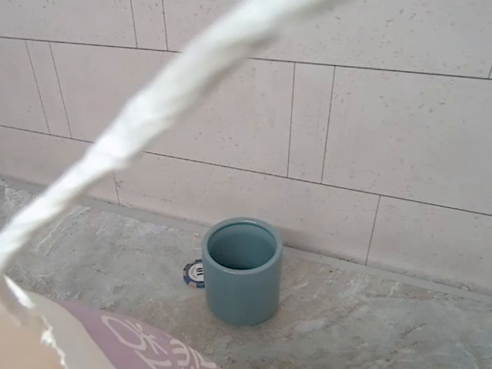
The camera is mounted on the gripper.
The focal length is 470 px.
The width of the grey-blue cup is 7 cm.
The camera is separated from the grey-blue cup by 48 cm.
